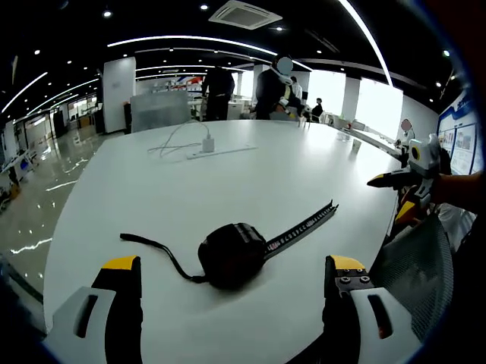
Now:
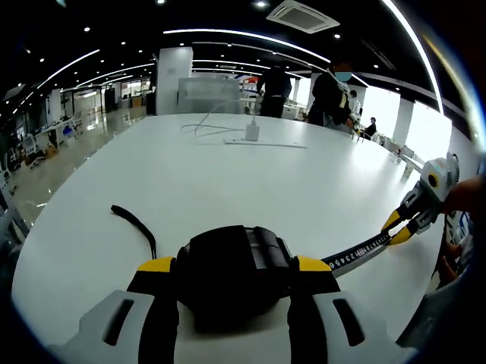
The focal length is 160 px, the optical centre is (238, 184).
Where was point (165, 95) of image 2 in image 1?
[112, 111]
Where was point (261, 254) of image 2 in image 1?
[245, 235]
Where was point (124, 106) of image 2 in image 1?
[73, 128]
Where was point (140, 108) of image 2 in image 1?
[89, 127]
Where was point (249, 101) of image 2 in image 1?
[194, 103]
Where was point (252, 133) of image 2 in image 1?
[208, 145]
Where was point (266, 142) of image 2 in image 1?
[222, 151]
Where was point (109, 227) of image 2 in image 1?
[127, 253]
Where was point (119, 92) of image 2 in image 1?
[67, 113]
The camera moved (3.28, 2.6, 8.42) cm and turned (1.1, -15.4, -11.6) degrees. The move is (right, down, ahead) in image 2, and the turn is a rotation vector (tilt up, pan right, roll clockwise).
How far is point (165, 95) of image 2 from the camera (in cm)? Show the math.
Match in image 1: (112, 111)
Lens distortion: too large to triangulate
Depth ≈ 359.1 cm
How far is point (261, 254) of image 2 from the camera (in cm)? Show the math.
Match in image 1: (245, 235)
Lens distortion: too large to triangulate
Depth ≈ 8.1 cm
